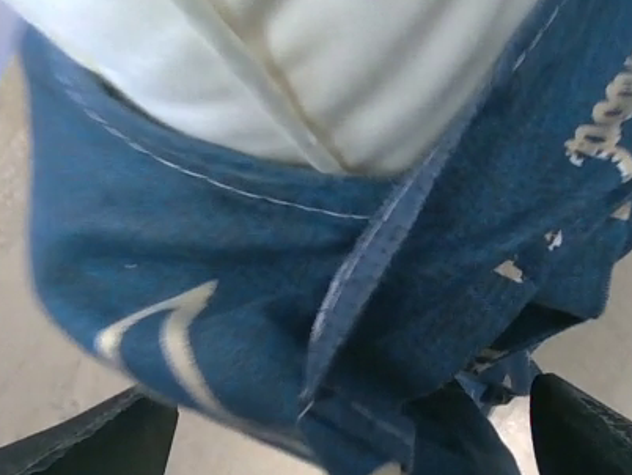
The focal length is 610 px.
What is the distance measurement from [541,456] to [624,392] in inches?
11.56

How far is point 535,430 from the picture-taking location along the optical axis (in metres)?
0.136

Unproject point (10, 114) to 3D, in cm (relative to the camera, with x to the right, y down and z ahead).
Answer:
(-28.5, -11.4, 61.8)

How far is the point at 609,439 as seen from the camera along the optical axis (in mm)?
93

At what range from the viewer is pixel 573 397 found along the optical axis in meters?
0.118

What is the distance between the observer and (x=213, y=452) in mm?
492

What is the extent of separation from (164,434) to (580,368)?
12.88 inches

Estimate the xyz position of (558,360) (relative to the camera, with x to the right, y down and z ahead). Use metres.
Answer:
(0.164, 0.083, 0.393)

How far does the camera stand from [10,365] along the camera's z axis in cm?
58.8

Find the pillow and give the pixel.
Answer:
[348,14]

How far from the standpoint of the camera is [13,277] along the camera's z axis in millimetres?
596

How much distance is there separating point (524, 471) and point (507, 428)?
0.031 metres

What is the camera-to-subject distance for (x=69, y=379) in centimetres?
55.8

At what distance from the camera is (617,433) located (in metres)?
0.096
